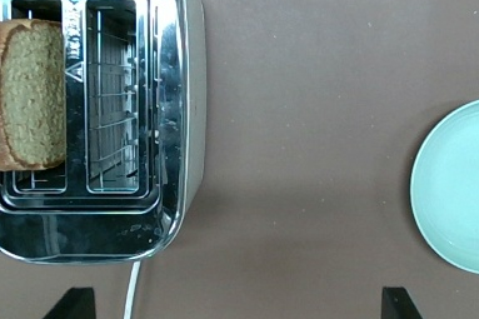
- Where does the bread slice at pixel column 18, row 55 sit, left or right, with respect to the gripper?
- I'm going with left.
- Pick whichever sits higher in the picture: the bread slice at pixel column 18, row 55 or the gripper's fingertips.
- The bread slice at pixel column 18, row 55 is higher in the picture.
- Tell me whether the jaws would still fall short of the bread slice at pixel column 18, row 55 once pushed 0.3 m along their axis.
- no
